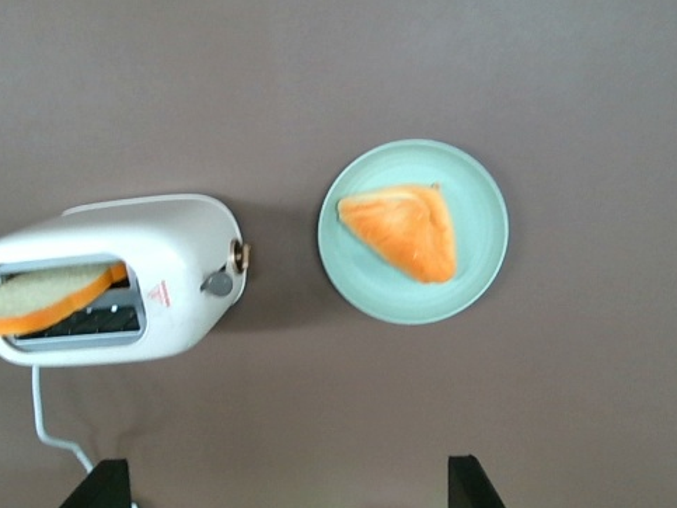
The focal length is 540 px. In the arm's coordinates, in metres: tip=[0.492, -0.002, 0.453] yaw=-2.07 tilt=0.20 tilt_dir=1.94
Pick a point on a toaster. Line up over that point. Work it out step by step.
Toaster: pixel (180, 249)
Spot straight below the gripper: (373, 205)
Offset right in the image ≈ -0.162 m
Offset up in the image ≈ -0.018 m
Image right, in the arm's axes = (cos(yaw), sin(yaw)) = (cos(-2.07), sin(-2.07)) = (-0.479, -0.878)
Image up, in the arm's axes = (-sin(yaw), cos(yaw)) = (0.878, -0.479)
Move = offset right × image right + offset up × image up = -0.162 × (-0.479, -0.878) + (-0.018) × (0.878, -0.479) = (0.062, 0.151) m
Goal = tip + move = (0.492, -0.002) + (0.062, 0.151) = (0.554, 0.149) m
Length of the move = √(0.062² + 0.151²) = 0.163 m
Lined up before the move (within 0.02 m)? 0.163 ≥ 0.02, so no
